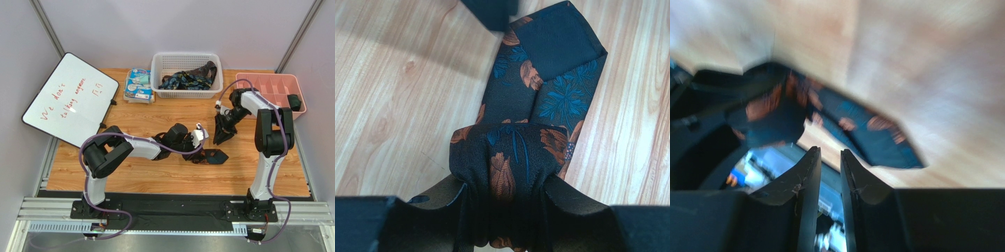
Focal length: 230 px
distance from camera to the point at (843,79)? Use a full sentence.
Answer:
The estimated depth of the point at (843,79) from the camera is 16.5 cm.
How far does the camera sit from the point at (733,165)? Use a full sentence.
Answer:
The picture puts the point at (733,165) at a depth of 19.9 cm.
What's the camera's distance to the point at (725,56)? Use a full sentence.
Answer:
Judging by eye, the point at (725,56) is 26.4 cm from the camera.
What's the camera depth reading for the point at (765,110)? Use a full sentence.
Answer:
The point at (765,110) sits 17.6 cm from the camera.
